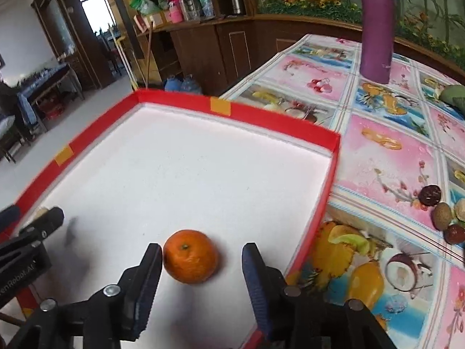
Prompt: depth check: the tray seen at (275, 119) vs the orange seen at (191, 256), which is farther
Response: The tray

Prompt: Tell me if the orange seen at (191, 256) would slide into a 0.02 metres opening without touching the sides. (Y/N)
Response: N

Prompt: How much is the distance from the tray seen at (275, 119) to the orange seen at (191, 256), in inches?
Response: Around 5.7 inches

